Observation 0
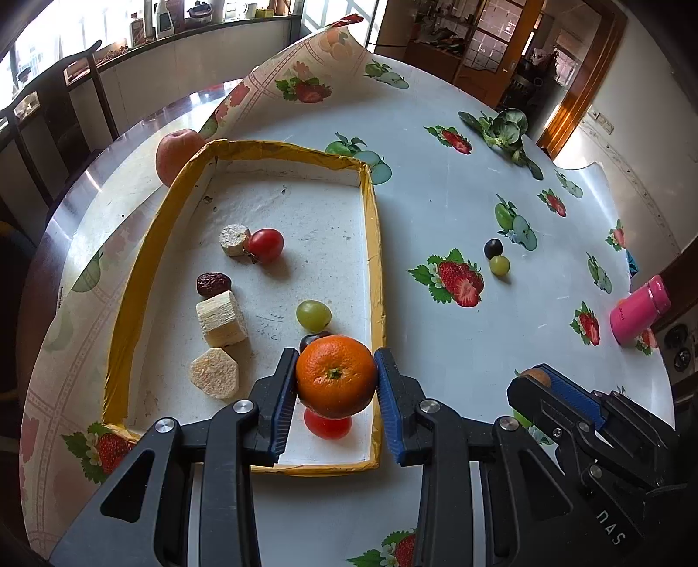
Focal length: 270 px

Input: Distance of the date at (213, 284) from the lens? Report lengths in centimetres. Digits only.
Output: 19.8
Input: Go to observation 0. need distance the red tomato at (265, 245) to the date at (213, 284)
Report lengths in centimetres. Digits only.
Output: 5.4
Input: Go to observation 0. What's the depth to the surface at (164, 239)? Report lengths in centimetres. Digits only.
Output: 19.7
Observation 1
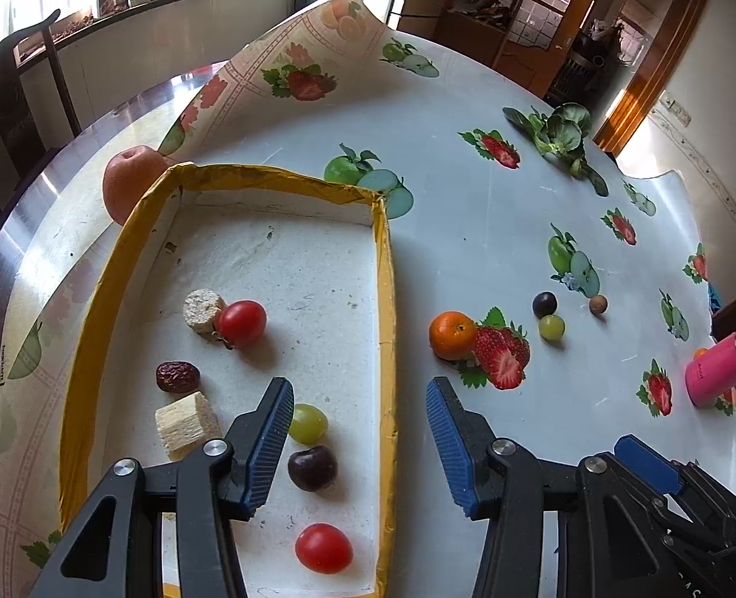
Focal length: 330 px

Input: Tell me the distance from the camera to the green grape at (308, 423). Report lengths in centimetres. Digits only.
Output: 17.3
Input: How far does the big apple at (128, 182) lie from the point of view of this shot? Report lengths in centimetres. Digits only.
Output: 19.9
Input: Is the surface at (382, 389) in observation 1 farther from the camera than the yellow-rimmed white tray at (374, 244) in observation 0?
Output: no
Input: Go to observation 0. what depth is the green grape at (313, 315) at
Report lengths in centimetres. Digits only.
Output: 19.7
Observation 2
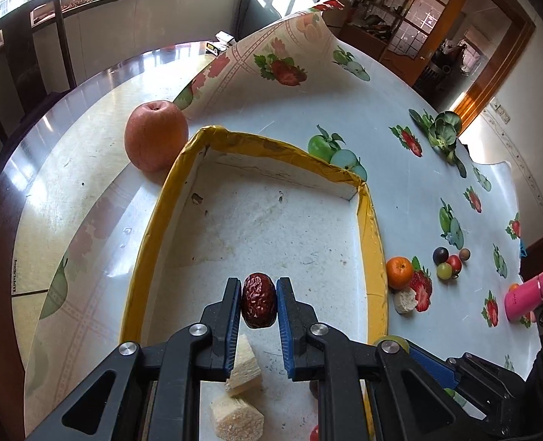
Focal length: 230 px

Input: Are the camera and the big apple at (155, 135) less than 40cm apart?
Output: yes
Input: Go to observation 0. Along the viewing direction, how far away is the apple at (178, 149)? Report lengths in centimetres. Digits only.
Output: 23.0
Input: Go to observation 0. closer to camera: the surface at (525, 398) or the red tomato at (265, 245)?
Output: surface at (525, 398)
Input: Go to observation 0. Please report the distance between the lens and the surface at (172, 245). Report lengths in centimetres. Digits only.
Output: 21.2
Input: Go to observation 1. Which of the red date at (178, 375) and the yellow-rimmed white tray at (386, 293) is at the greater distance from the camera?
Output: yellow-rimmed white tray
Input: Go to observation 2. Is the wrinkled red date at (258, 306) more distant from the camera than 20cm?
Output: no
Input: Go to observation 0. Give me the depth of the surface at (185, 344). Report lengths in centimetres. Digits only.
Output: 18.6
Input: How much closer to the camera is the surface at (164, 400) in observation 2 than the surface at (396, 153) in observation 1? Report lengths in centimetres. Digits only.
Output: 27.6
